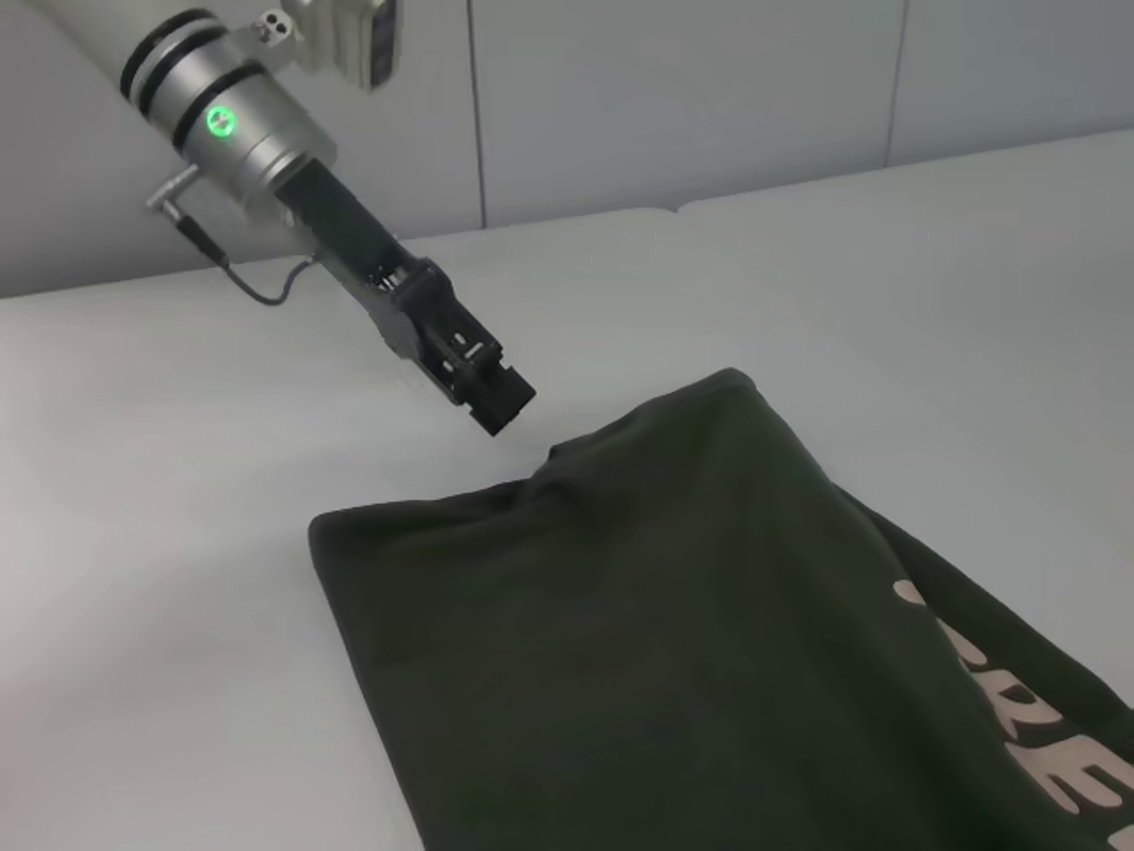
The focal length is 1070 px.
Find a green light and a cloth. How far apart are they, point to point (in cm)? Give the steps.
Green light: at (222, 119), depth ≈ 45.3 cm
Cloth: at (663, 642), depth ≈ 45.5 cm
Gap in the image plane ≈ 28.7 cm
Depth gap = 45.5 − 45.3 = 0.2 cm
Total distance = √(gap in the image plane² + depth gap²) = √(28.7² + 0.2²) = 28.7 cm
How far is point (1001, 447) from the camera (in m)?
0.579
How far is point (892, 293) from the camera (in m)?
0.756
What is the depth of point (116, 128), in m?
0.778
